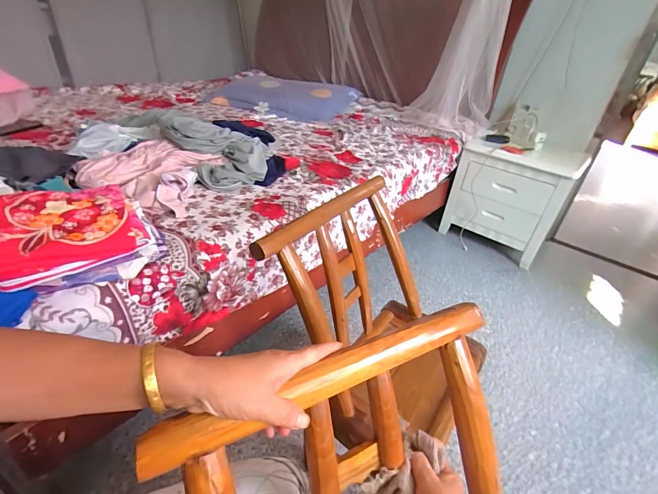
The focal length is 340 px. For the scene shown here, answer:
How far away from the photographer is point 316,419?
0.33 metres

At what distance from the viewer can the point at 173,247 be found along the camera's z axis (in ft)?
2.26

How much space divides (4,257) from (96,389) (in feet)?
1.18

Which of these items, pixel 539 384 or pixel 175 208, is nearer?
pixel 175 208

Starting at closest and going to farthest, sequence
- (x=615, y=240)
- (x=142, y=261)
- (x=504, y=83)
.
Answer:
(x=142, y=261) → (x=504, y=83) → (x=615, y=240)

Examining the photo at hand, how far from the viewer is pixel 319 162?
1.19m

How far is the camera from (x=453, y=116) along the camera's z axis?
1493 mm

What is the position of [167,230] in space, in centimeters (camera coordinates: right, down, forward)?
(-35.0, -3.6, 73.3)

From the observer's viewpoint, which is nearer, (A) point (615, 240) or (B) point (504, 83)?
(B) point (504, 83)

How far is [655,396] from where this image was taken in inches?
40.60

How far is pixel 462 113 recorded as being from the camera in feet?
5.08

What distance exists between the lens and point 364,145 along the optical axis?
4.560 ft

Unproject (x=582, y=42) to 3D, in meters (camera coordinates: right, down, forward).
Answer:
(1.020, -0.823, 1.360)

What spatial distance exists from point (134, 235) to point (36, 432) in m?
0.37

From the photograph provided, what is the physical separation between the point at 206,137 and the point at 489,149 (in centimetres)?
115.4

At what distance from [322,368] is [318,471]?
10.3cm

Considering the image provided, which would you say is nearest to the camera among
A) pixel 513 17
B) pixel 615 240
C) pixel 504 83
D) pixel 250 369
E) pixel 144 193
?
pixel 250 369

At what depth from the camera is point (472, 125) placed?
1.59 meters

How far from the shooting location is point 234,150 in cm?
94.4

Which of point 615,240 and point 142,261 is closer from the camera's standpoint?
point 142,261

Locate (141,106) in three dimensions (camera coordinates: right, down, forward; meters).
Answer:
(-0.847, -0.633, 1.525)

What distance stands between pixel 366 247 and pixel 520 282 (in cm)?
71.1
